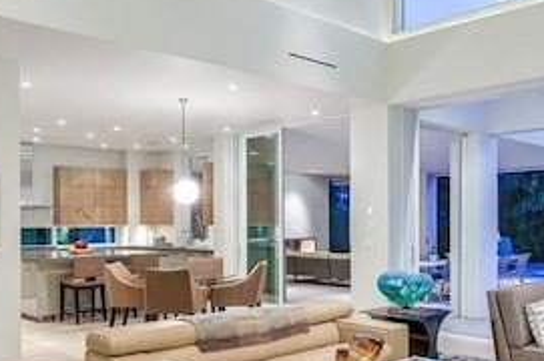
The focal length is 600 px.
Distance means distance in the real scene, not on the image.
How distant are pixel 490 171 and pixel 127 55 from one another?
5.54 metres

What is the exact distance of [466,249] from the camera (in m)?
8.48

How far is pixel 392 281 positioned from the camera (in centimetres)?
537

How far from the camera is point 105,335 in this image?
12.7 feet

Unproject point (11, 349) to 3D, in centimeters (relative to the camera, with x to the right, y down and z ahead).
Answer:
(-236, 158, 581)

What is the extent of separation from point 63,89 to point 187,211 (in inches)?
217

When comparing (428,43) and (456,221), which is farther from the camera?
(456,221)

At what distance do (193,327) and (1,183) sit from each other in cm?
274

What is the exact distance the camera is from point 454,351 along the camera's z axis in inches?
236

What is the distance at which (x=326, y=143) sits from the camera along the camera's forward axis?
36.4 feet

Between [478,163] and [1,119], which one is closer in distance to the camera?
[1,119]

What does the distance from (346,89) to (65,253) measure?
4707 mm

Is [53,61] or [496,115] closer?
[53,61]

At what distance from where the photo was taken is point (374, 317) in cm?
530

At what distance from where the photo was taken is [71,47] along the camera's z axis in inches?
215

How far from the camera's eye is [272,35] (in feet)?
20.9

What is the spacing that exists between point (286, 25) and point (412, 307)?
321 centimetres

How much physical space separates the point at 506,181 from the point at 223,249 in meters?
9.88

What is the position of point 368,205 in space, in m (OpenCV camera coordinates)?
(1.24, 0.33, 7.54)

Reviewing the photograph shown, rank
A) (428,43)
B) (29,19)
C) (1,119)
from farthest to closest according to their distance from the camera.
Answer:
(428,43) → (1,119) → (29,19)

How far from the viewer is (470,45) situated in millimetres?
6677

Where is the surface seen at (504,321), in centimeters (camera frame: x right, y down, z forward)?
(184, 111, 447)

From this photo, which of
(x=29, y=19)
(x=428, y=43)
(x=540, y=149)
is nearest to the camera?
(x=29, y=19)
